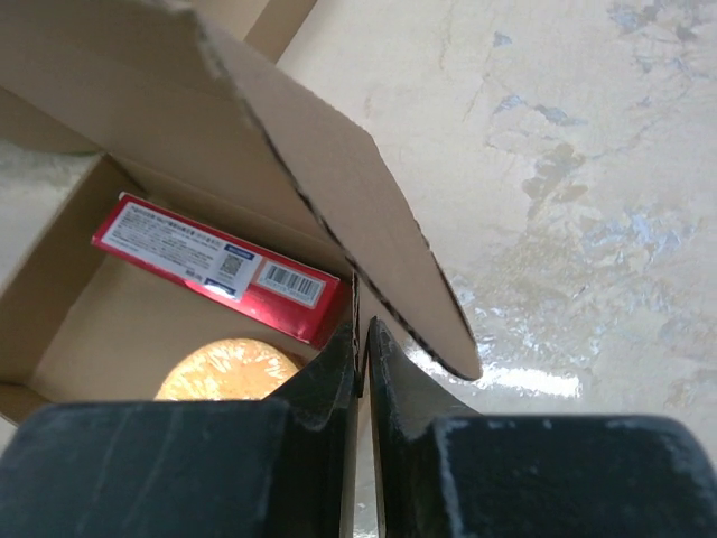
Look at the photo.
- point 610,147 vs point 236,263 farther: point 610,147
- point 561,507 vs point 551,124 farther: point 551,124
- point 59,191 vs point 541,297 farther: point 59,191
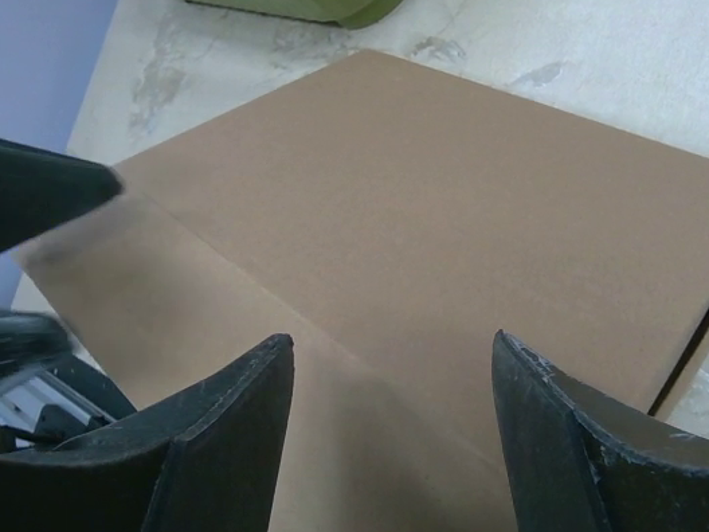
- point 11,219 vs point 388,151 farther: point 388,151
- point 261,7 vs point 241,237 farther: point 261,7
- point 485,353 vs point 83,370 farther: point 83,370
